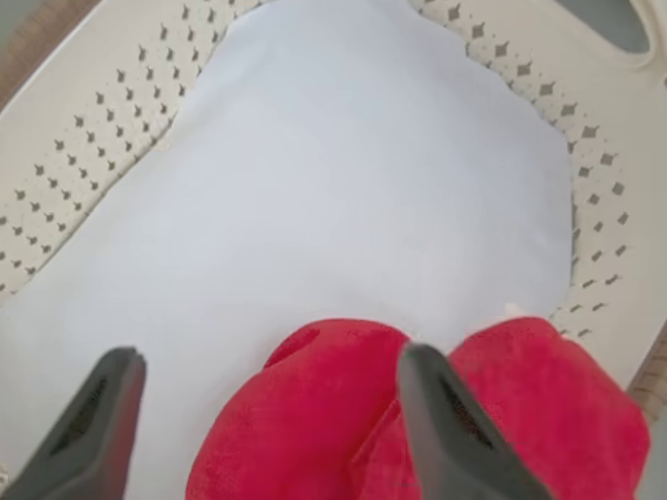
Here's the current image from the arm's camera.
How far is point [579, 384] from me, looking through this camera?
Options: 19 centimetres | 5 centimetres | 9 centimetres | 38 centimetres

19 centimetres

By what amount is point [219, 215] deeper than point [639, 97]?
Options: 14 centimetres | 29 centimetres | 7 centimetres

7 centimetres

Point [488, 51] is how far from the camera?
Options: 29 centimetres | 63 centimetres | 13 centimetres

29 centimetres

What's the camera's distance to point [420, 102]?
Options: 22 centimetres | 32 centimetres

32 centimetres

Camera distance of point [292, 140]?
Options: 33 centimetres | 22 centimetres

33 centimetres

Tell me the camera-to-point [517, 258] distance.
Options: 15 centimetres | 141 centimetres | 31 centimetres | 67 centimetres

31 centimetres

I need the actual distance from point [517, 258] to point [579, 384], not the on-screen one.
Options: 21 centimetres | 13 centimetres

13 centimetres

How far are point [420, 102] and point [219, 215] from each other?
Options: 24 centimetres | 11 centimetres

11 centimetres

